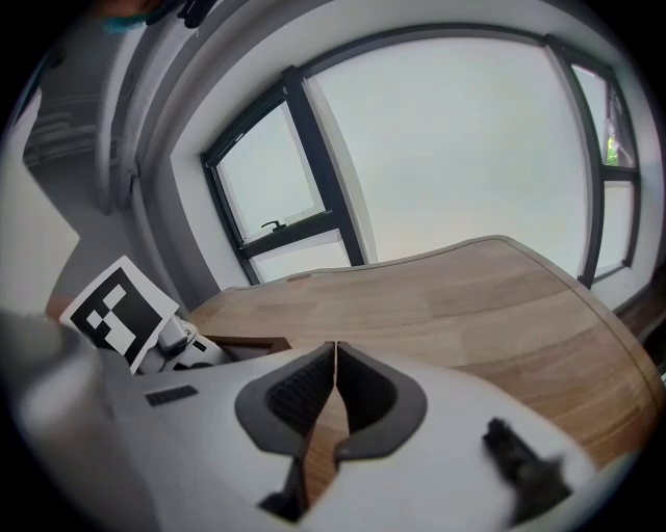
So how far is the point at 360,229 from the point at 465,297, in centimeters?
65.4 centimeters.
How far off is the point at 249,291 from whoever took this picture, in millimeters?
661 millimeters.
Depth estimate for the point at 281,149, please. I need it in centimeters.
78.9 centimeters.
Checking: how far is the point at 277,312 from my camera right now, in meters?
0.386 meters.
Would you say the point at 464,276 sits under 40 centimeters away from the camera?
Yep.
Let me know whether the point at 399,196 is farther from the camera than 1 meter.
Nope.
